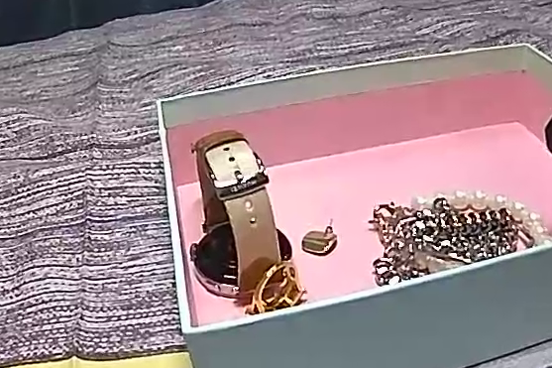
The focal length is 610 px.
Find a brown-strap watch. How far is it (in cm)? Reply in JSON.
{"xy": [234, 181], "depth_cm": 21.5}
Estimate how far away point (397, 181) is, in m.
0.296
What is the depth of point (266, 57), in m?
0.428
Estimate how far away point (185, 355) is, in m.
0.218
